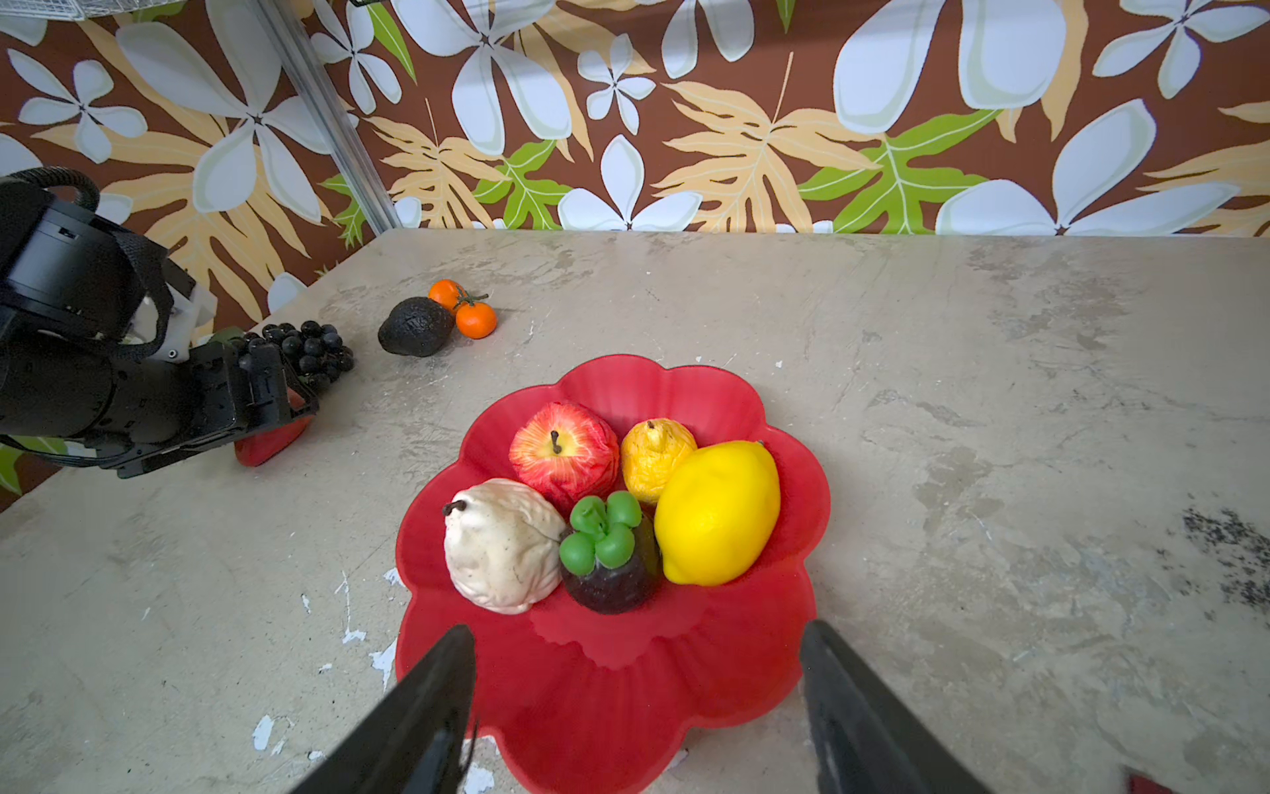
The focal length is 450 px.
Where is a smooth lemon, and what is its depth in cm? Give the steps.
Location: (721, 497)
Endpoints: (655, 513), (778, 513)
Size in the image = 778 - 655 = 123 px
Physical size ~ 6.7 cm
Distance from the camera = focal length * physical size / size in the image = 450 * 6.7 / 123 = 24.5 cm
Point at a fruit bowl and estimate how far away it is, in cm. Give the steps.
Location: (592, 687)
Endpoints: (482, 732), (762, 404)
Size in the image = sqrt((762 - 482)**2 + (732 - 404)**2) = 431 px
Physical size ~ 22.6 cm
Distance from the camera = focal length * physical size / size in the image = 450 * 22.6 / 431 = 23.6 cm
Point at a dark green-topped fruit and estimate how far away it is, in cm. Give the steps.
Location: (610, 555)
Endpoints: (561, 562), (656, 545)
Size in the image = sqrt((656 - 561)**2 + (562 - 545)**2) = 97 px
Physical size ~ 5.3 cm
Distance from the camera = focal length * physical size / size in the image = 450 * 5.3 / 97 = 24.6 cm
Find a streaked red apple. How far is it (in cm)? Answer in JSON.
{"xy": [566, 448], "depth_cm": 28.2}
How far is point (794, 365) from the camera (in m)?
0.39
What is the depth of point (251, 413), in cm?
34.8
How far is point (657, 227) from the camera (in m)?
0.65
